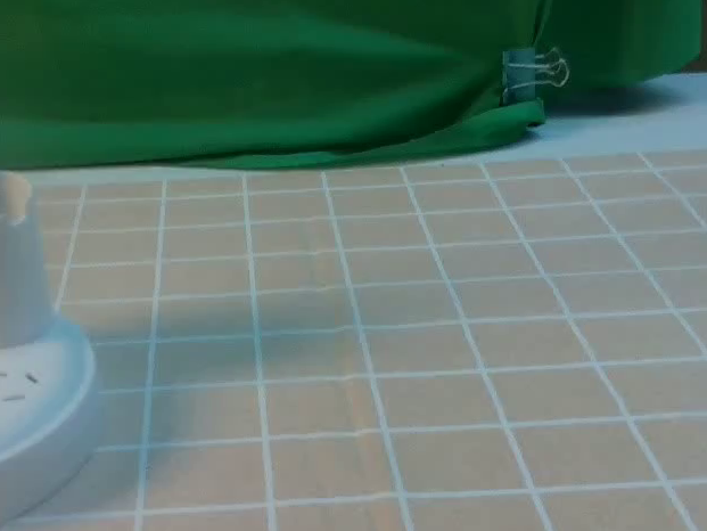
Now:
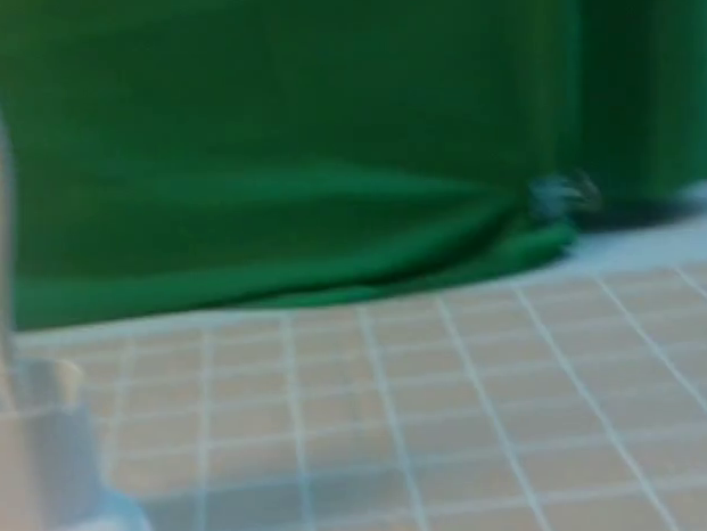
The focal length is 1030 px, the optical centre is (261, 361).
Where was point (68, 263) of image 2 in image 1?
[23, 102]
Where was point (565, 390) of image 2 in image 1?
[523, 266]
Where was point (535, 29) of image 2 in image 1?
out of view
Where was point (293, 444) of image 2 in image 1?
[247, 299]
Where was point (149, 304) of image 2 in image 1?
[105, 153]
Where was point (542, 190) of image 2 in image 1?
[515, 65]
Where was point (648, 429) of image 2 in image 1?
[602, 308]
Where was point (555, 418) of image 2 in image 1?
[511, 293]
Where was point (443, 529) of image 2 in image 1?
[394, 391]
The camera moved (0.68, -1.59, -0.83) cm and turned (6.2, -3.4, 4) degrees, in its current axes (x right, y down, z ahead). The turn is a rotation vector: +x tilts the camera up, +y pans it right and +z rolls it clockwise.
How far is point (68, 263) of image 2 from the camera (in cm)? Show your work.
Same point in image 1: (23, 102)
Lens distortion: small
Without the rotation = (23, 102) rotated by (-6.2, 3.4, -4) degrees = (78, 235)
Disparity in y = 235 - 263 = -28 px
Pixels from centre = 235 - 361 = -126 px
Depth = (focal length * move down - pixels from centre * move ahead) / disparity = (1030 * (-1.59) - (-126) * (-0.83)) / (-28) = (-1637.7 - 104.58) / (-28) = -1742.28 / (-28) = 62.2 cm
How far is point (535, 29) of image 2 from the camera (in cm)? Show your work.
Same point in image 1: out of view, so can't triangulate
Estimated depth ≈ 58.6 cm
